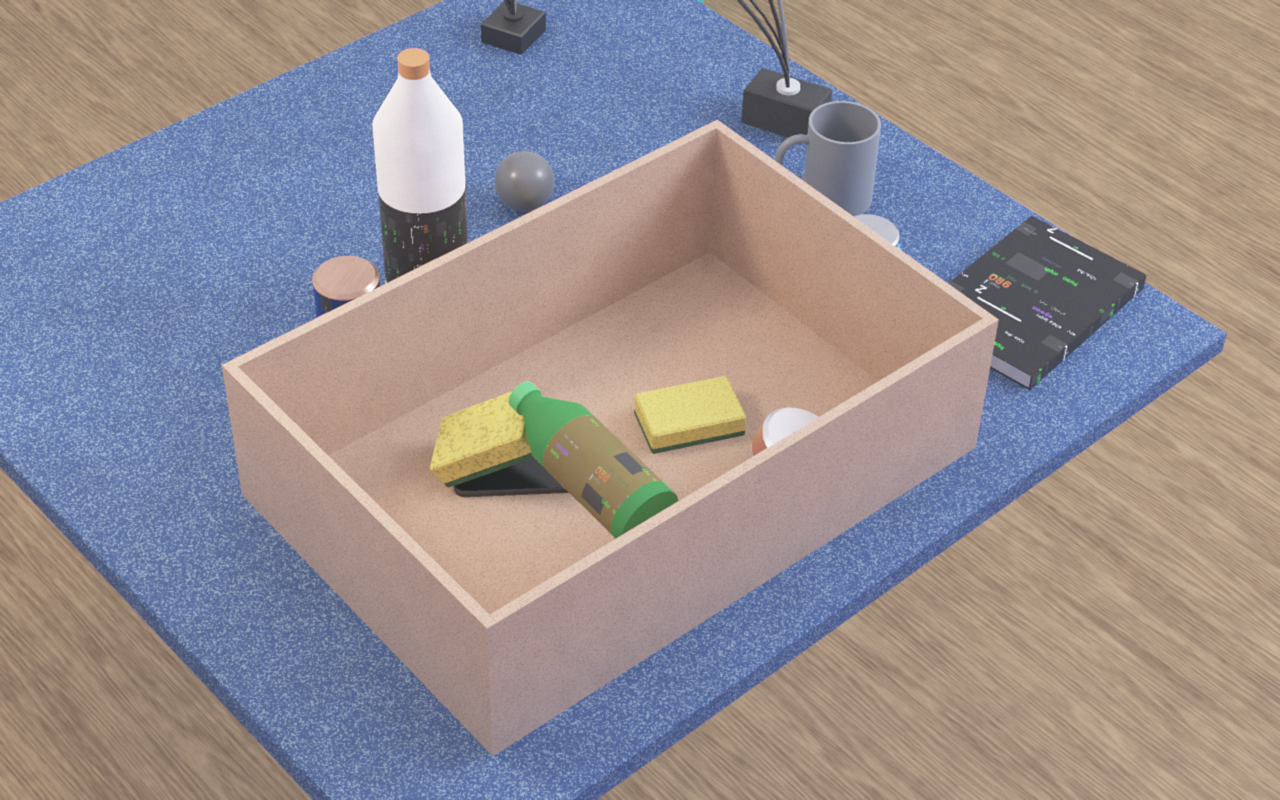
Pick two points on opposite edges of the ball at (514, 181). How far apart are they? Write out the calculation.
True size: about 6.4 cm
Endpoints: (494, 181), (553, 181)
Apparent size = 553 - 494 = 59 px
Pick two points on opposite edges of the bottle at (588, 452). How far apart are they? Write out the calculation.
True size: about 6.5 cm
Endpoints: (559, 482), (610, 431)
Apparent size = sqrt((610 - 559)^2 + (482 - 431)^2) = 72 px
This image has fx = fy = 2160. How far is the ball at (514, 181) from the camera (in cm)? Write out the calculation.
Distance = focal length * true size / apparent size = 2160 * 6.4 / 59 = 234.3 cm
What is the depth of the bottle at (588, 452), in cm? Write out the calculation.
Distance = focal length * true size / apparent size = 2160 * 6.5 / 72 = 195.0 cm
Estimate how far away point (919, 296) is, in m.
2.09
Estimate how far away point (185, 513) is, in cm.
205.8
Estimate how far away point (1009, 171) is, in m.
3.99
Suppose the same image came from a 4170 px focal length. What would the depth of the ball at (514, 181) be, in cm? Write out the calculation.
Distance = focal length * true size / apparent size = 4170 * 6.4 / 59 = 452.3 cm
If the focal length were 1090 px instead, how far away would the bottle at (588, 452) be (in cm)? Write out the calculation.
Distance = focal length * true size / apparent size = 1090 * 6.5 / 72 = 98.4 cm
